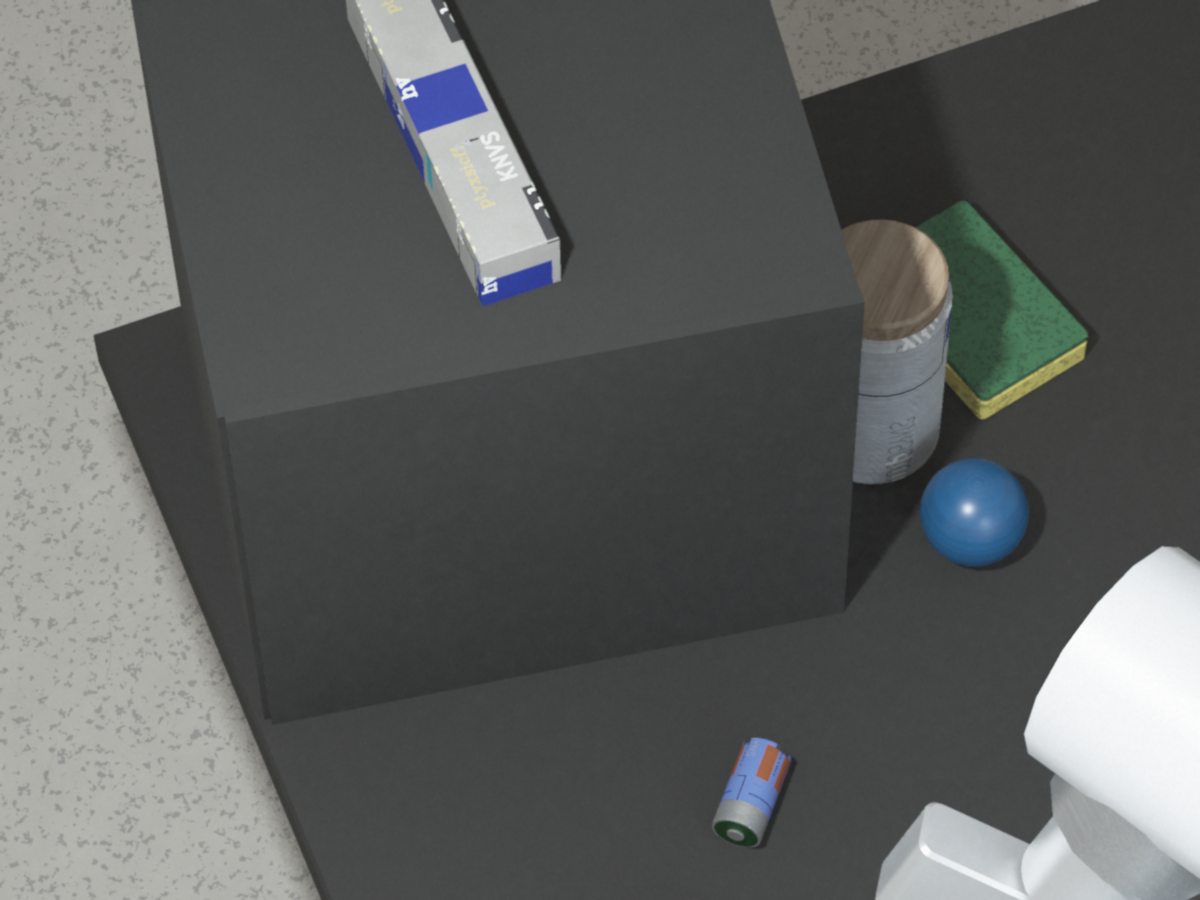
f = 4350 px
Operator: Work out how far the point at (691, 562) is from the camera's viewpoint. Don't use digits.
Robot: two hundred twenty centimetres
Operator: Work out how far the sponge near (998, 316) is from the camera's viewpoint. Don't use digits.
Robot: two hundred thirty-five centimetres
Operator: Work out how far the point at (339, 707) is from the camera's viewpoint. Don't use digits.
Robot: two hundred twenty-four centimetres
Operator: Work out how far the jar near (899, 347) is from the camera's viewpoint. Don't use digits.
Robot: two hundred twenty-one centimetres
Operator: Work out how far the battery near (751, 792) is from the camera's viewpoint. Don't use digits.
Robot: two hundred nineteen centimetres
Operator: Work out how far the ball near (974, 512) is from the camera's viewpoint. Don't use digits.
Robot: two hundred twenty-five centimetres
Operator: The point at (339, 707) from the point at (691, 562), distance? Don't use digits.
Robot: twenty centimetres
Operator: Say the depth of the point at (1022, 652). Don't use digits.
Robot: two hundred twenty-six centimetres
